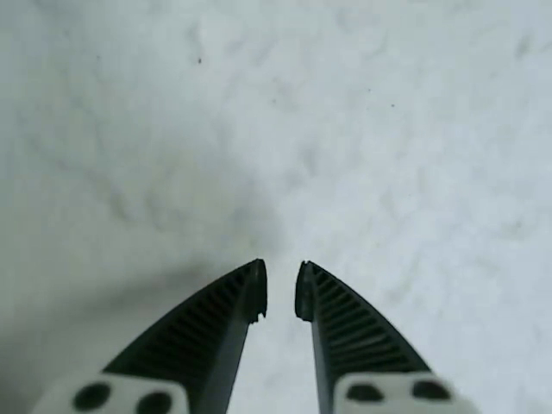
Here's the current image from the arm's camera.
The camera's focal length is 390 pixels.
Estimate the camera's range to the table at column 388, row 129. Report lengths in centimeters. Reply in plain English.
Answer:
The table at column 388, row 129 is at a depth of 17.4 cm.
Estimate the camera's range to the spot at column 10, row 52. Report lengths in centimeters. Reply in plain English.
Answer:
The spot at column 10, row 52 is at a depth of 12.3 cm.
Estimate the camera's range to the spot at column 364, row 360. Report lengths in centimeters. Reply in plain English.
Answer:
The spot at column 364, row 360 is at a depth of 8.6 cm.
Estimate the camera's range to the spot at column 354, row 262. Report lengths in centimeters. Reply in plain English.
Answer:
The spot at column 354, row 262 is at a depth of 16.6 cm.
